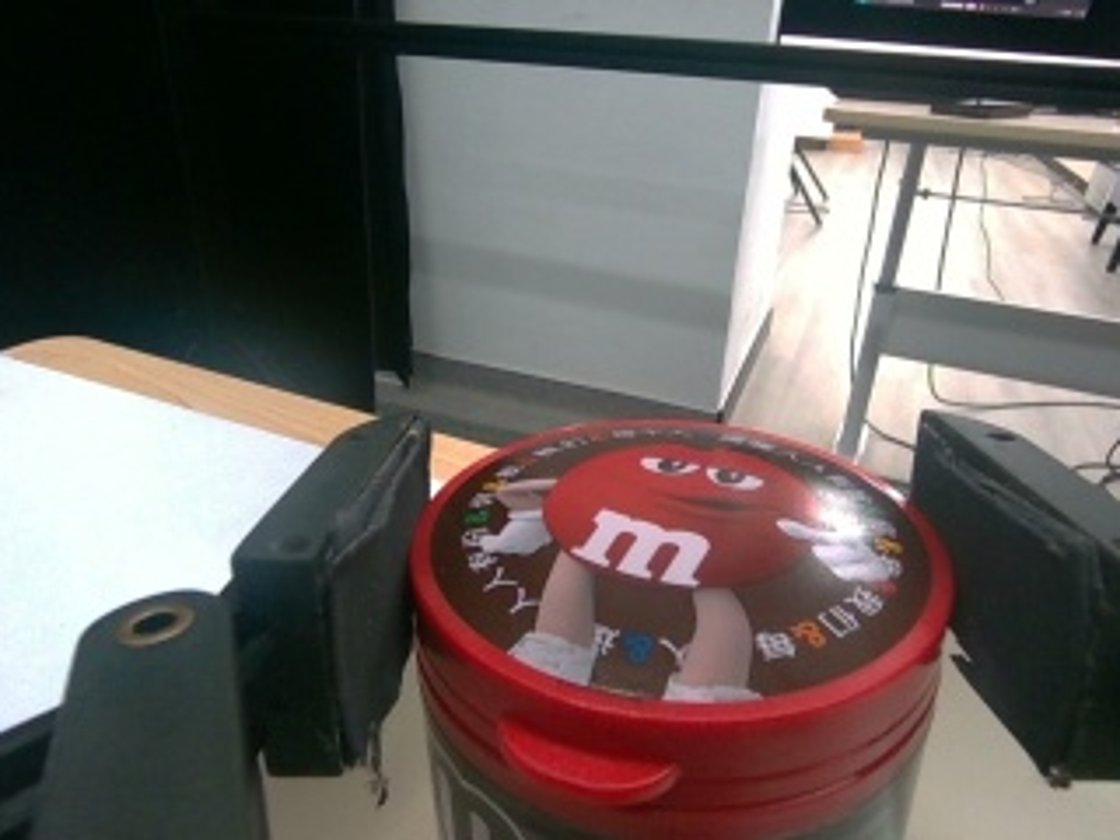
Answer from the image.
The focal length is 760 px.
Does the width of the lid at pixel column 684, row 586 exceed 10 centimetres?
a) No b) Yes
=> a
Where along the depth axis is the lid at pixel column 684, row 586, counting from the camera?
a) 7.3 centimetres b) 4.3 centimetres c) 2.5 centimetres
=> a
